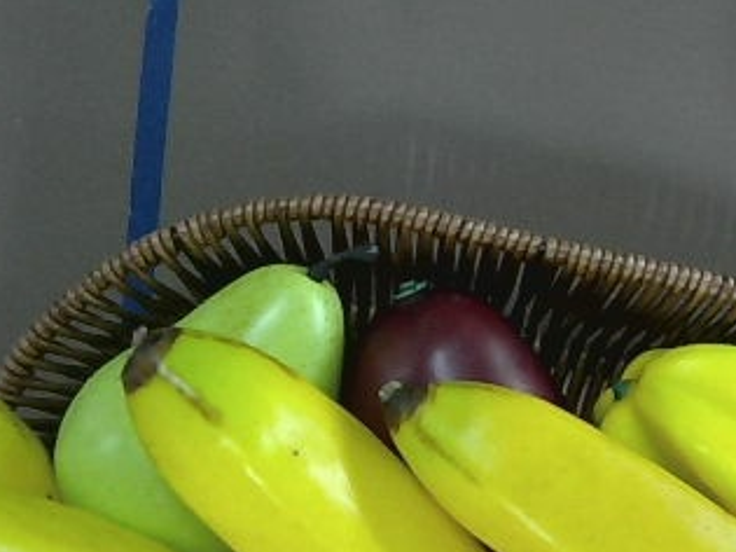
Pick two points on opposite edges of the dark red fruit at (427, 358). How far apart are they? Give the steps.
Actual size: about 4.8 cm
Endpoints: (344, 379), (517, 336)
Size in pixels = sqrt((517 - 344)^2 + (379 - 336)^2) = 178 px
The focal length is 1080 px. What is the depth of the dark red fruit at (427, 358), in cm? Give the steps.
Depth = focal length * actual size / size in pixels = 1080 * 4.8 / 178 = 29.1 cm
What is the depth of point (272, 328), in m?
0.284
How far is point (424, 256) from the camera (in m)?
0.306
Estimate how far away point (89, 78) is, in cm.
34.6
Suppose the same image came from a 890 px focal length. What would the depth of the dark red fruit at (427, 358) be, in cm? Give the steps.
Depth = focal length * actual size / size in pixels = 890 * 4.8 / 178 = 24.0 cm
